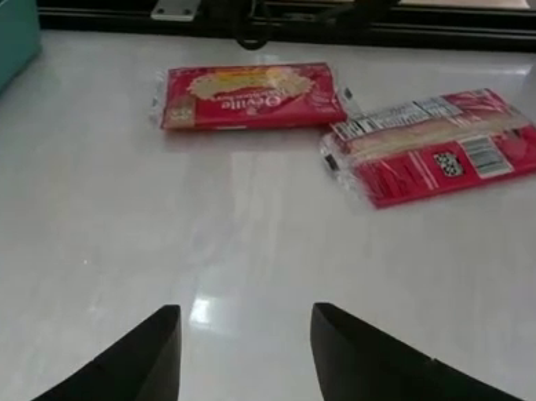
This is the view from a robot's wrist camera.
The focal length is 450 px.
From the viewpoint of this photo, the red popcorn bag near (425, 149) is 35 centimetres away.
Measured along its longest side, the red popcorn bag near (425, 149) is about 17 centimetres.
